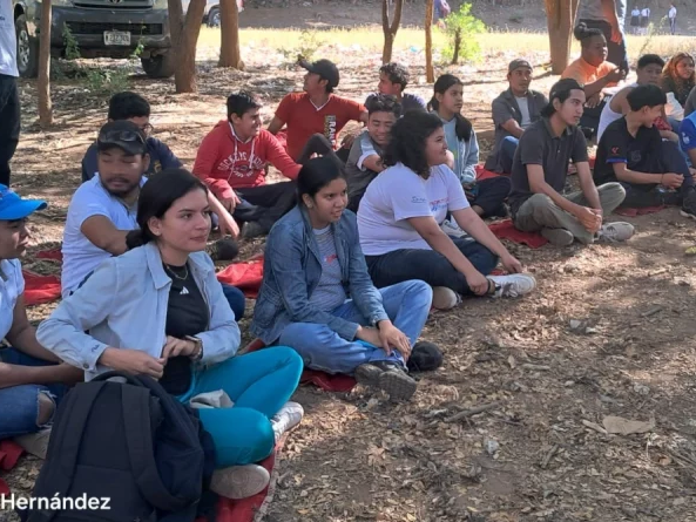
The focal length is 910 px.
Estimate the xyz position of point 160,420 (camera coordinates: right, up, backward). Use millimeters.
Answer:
(-547, -466, -2680)

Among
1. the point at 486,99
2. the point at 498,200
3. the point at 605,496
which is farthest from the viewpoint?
the point at 486,99

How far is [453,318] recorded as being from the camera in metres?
4.57

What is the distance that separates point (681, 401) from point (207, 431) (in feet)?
6.41

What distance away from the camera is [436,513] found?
2.96 meters

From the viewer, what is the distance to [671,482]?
3096 millimetres

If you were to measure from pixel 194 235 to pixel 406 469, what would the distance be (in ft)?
3.62

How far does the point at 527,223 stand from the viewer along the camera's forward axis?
5.77 metres

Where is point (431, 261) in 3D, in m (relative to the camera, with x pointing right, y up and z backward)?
(0.42, 0.00, -4.56)

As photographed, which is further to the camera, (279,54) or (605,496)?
(279,54)

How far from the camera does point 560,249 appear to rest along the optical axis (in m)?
5.68

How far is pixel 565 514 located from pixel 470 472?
0.38 m

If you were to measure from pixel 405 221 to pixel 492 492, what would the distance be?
6.19 ft

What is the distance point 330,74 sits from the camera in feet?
21.4

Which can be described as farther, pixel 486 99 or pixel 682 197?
pixel 486 99

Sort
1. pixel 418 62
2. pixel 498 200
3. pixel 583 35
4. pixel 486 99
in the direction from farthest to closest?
1. pixel 418 62
2. pixel 486 99
3. pixel 583 35
4. pixel 498 200

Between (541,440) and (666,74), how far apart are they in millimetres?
5564

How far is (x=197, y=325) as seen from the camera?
3.20 metres

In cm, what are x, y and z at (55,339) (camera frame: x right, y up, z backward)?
(-92, -25, -291)

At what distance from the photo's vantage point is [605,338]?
4.34 metres

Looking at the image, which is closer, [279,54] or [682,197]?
[682,197]

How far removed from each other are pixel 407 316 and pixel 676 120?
15.1 ft

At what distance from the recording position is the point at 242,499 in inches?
117
